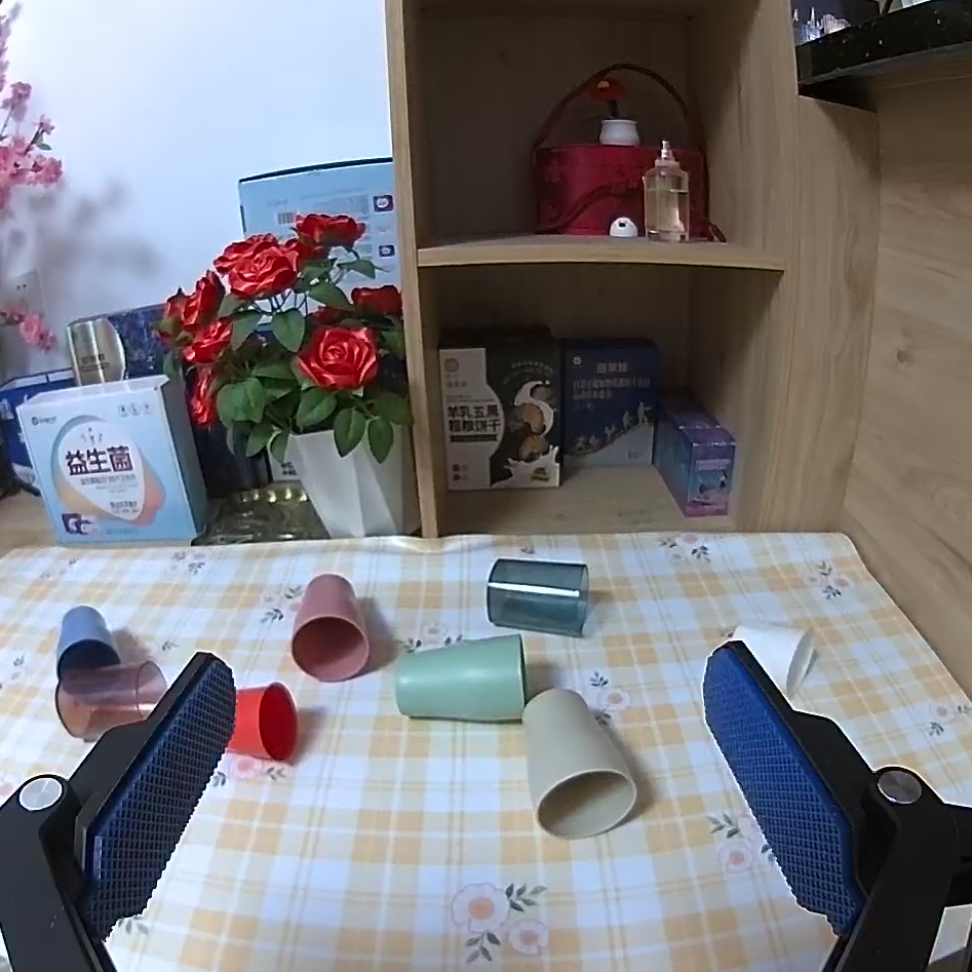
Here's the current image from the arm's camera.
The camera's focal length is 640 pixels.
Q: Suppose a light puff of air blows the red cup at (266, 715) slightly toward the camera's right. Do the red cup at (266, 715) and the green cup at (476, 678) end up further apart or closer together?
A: closer together
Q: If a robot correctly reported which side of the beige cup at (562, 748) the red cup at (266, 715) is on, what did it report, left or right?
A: left
